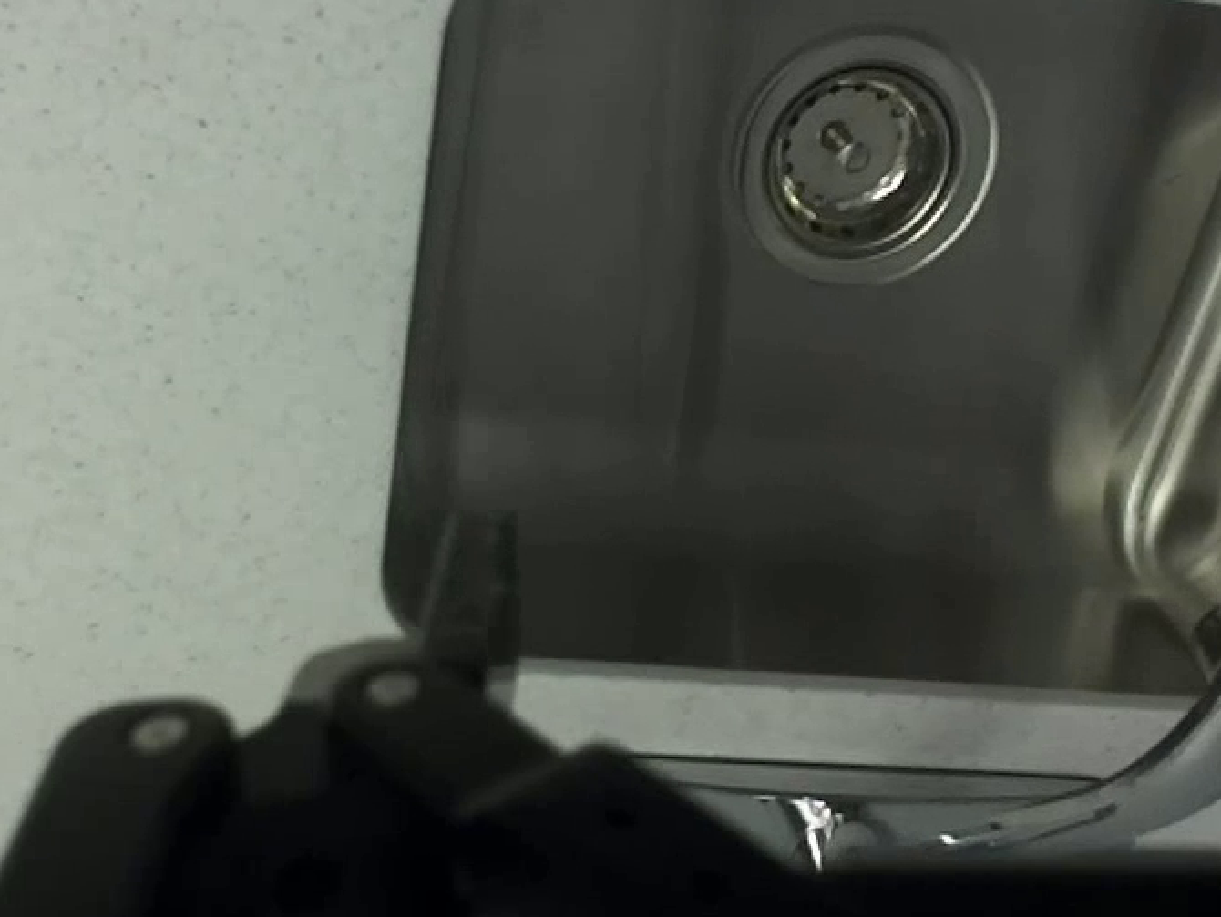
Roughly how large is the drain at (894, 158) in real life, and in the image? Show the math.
Actual size ≈ 11.2 cm
Edges: (740, 158), (992, 158)
Size in pixels = 992 − 740 = 252 px
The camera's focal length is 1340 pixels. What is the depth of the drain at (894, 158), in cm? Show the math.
Distance = focal length × actual size / size in pixels = 1340 × 11.2 / 252 = 59.6 cm
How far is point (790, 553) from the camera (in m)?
0.640
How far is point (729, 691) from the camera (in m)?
0.508
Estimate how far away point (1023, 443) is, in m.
0.639
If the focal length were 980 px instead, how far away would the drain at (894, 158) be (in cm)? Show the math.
Distance = focal length × actual size / size in pixels = 980 × 11.2 / 252 = 43.6 cm
